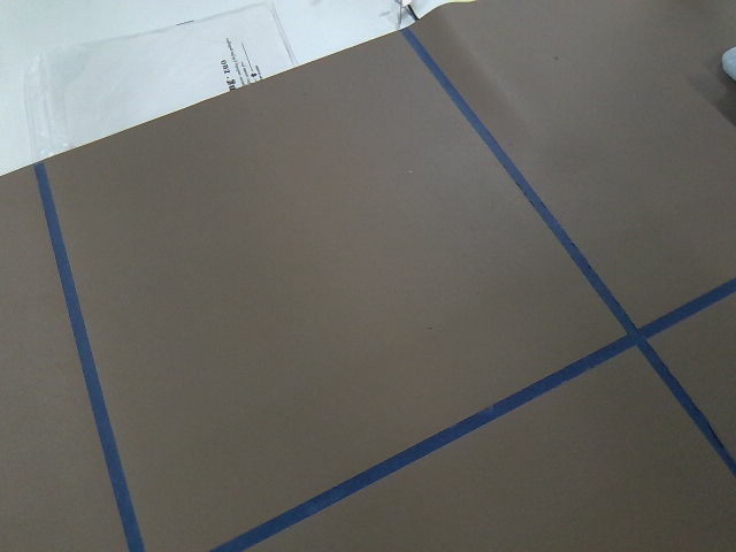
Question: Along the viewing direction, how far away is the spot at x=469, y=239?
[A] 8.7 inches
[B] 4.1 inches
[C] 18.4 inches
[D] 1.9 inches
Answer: C

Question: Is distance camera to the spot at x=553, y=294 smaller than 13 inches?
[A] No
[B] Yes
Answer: A

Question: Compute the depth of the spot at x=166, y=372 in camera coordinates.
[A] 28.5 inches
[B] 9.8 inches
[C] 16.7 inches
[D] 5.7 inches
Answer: C

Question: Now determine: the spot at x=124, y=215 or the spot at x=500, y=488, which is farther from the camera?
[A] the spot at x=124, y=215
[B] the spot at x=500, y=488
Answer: A

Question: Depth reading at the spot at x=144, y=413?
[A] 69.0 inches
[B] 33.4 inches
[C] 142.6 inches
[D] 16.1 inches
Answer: D

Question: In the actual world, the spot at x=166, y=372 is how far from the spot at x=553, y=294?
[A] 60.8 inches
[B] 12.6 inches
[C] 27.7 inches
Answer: B

